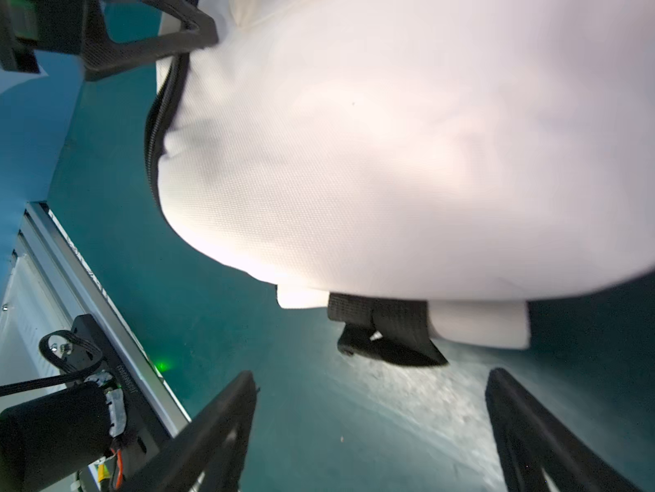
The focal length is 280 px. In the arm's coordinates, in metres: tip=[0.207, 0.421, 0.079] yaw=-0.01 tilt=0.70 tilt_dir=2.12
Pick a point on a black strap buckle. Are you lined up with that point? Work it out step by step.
Black strap buckle: at (384, 332)
Spot straight below the gripper: (413, 349)
Offset right in the image ≈ -0.003 m
Offset up in the image ≈ 0.015 m
Image right, in the arm's axes = (cos(yaw), sin(yaw)) = (cos(-0.01), sin(-0.01)) = (1.000, -0.010)
Image up, in the arm's axes = (-sin(yaw), cos(yaw)) = (0.010, 1.000)
Move = offset right × image right + offset up × image up = -0.003 × (1.000, -0.010) + 0.015 × (0.010, 1.000) = (-0.003, 0.015) m
Goal = tip + move = (0.207, 0.421) + (-0.003, 0.015) = (0.204, 0.436) m
Length of the move = √((-0.003)² + 0.015²) = 0.015 m
Lined up (within 0.02 m)? 0.015 < 0.02, so yes
